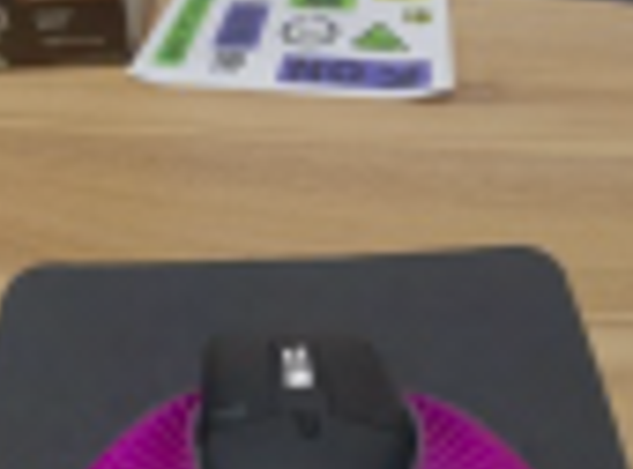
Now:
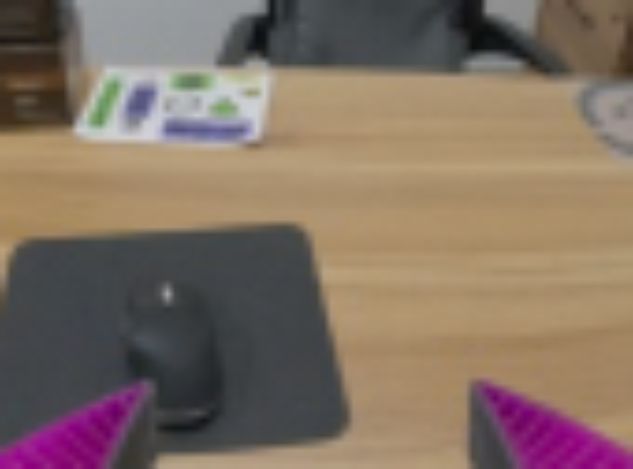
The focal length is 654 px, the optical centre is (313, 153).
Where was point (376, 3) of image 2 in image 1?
out of view
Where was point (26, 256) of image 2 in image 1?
[29, 300]
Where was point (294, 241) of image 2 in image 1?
[543, 282]
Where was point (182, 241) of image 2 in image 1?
[332, 281]
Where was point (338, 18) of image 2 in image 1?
out of view
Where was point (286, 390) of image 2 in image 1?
out of view
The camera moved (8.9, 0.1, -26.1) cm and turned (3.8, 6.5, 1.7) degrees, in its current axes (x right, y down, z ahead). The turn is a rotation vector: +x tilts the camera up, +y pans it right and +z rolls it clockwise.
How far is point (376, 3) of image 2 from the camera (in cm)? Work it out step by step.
In image 1: out of view, so can't triangulate
Depth by eye ≈ 109.0 cm
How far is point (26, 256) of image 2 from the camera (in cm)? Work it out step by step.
In image 1: (29, 300)
Lens distortion: too large to triangulate
Depth by eye ≈ 51.0 cm
